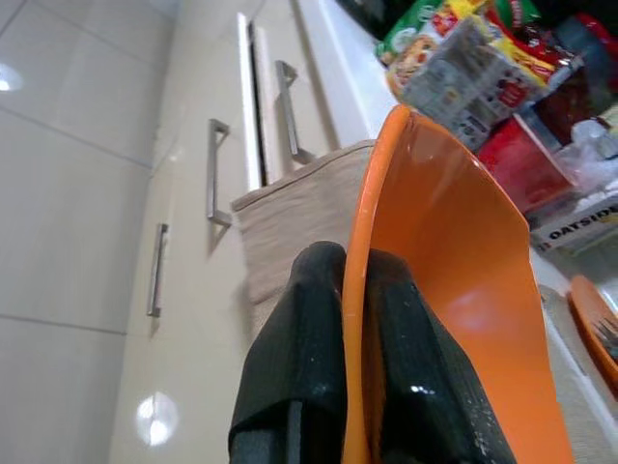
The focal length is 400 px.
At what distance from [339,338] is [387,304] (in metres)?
0.010

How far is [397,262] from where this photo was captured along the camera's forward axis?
3.13 inches

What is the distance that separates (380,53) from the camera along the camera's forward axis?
545mm

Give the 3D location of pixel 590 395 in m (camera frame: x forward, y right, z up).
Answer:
(0.340, 0.239, -0.141)

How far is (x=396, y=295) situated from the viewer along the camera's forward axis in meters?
0.068

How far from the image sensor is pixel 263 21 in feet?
2.267

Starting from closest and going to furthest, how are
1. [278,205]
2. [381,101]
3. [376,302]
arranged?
[376,302] → [278,205] → [381,101]

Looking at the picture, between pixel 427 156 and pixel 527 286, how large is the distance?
125 millimetres

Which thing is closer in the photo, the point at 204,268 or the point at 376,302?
the point at 376,302

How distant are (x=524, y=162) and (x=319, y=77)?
0.870 feet

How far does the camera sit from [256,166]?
50.9 cm

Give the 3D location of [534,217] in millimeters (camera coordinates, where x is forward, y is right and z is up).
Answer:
(534, 300, 20)

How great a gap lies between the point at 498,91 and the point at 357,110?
0.673 ft

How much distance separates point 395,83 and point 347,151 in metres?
0.205

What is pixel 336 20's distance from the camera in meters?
0.509

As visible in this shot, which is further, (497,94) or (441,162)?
(497,94)

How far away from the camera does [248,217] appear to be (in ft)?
1.172

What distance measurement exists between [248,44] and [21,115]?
2.257ft

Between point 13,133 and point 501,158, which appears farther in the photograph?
point 13,133

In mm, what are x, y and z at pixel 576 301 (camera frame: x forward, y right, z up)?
(455, 305, -79)

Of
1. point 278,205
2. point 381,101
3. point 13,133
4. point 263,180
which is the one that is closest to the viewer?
point 278,205

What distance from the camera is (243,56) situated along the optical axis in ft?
2.173

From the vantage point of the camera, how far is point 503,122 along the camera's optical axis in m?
0.496
